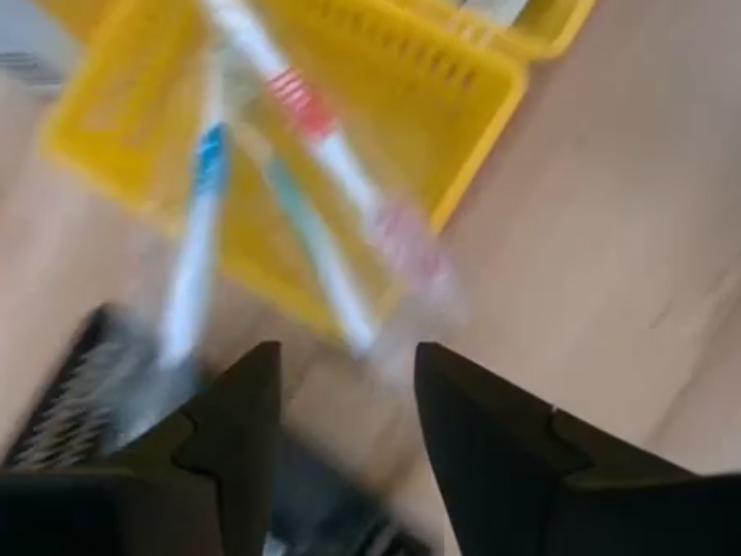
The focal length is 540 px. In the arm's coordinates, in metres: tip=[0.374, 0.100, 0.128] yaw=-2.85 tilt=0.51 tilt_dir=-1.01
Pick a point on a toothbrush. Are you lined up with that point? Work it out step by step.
Toothbrush: pixel (186, 312)
Spot straight below the gripper: (370, 361)
Error right in the image ≈ -0.057 m
Error up in the image ≈ 0.017 m
Image right, in the arm's axes = (cos(yaw), sin(yaw)) = (cos(-2.85), sin(-2.85)) = (-0.958, -0.287)
Image up, in the arm's axes = (-sin(yaw), cos(yaw)) = (0.287, -0.958)
Move = error right × image right + error up × image up = -0.057 × (-0.958, -0.287) + 0.017 × (0.287, -0.958) = (0.059, 0.000) m
Goal = tip + move = (0.374, 0.100) + (0.059, 0.000) = (0.433, 0.100) m
Length of the move = √(0.059² + 0.000²) = 0.059 m
Lined up (within 0.02 m)? 0.059 ≥ 0.02, so no
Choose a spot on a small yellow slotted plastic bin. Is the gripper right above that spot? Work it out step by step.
Small yellow slotted plastic bin: pixel (425, 92)
Spot straight below the gripper: (370, 361)
Error right in the image ≈ 0.026 m
Error up in the image ≈ 0.106 m
Image right, in the arm's axes = (cos(yaw), sin(yaw)) = (cos(-2.85), sin(-2.85)) = (-0.958, -0.287)
Image up, in the arm's axes = (-sin(yaw), cos(yaw)) = (0.287, -0.958)
Move = error right × image right + error up × image up = 0.026 × (-0.958, -0.287) + 0.106 × (0.287, -0.958) = (0.006, -0.109) m
Goal = tip + move = (0.374, 0.100) + (0.006, -0.109) = (0.380, -0.009) m
Length of the move = √(0.006² + (-0.109)²) = 0.109 m
Lined up (within 0.02 m)? 0.109 ≥ 0.02, so no
